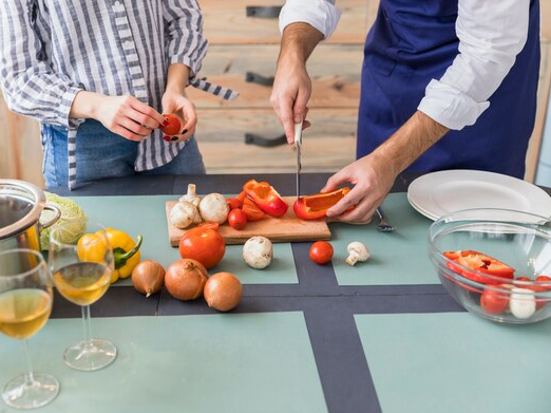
Q1. Tell me the actual length of the white plate near (475, 193).
A1. I'd put the white plate near (475, 193) at 0.27 m.

Q2. What's the camera depth reading for the white plate near (475, 193)?
A2. Estimated at 2.06 m.

Q3. For this image, determine the depth of the wine glass near (20, 316).
A3. Close to 1.44 m.

Q4. Report the depth value at the kitchen knife near (298, 155).
A4. Maybe 1.97 m.

